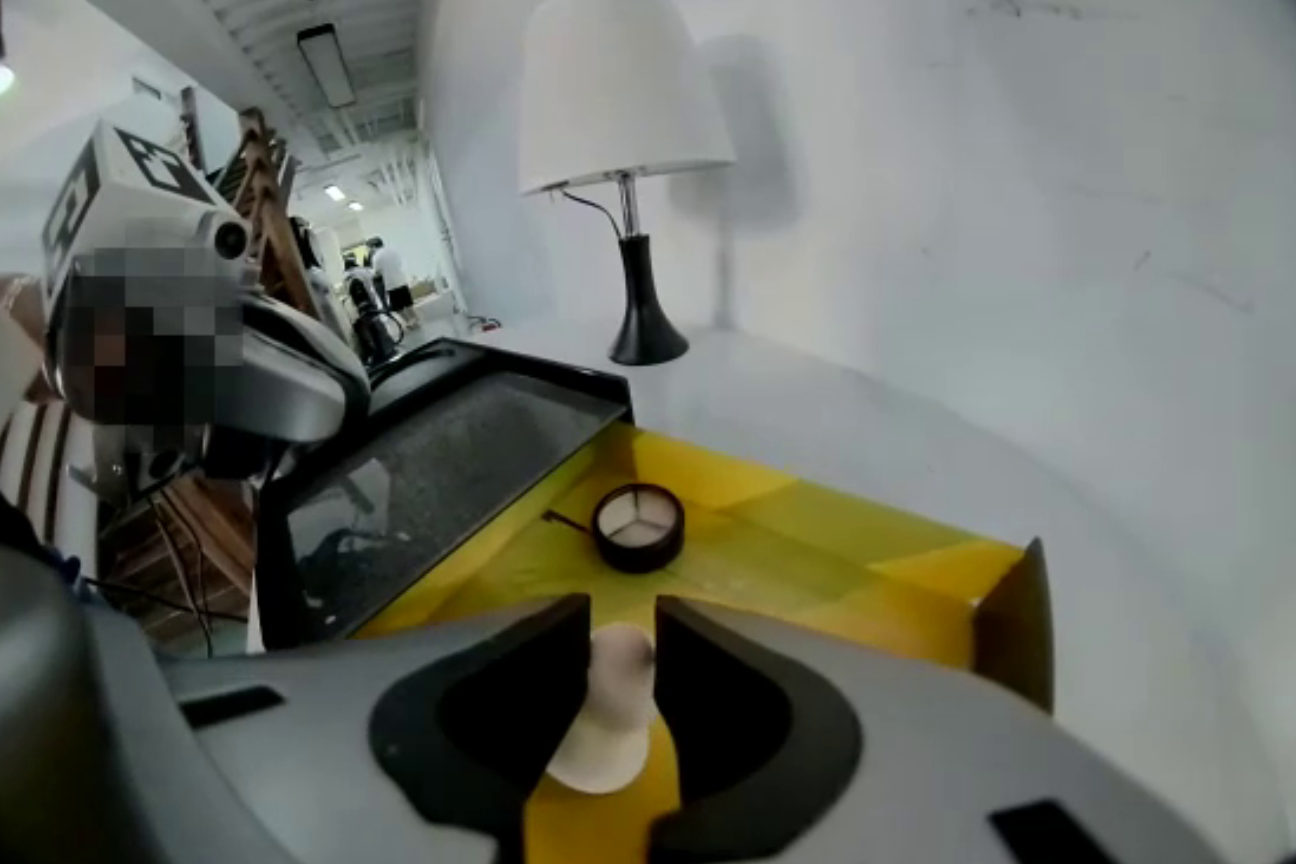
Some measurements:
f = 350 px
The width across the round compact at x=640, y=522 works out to 0.047 m.
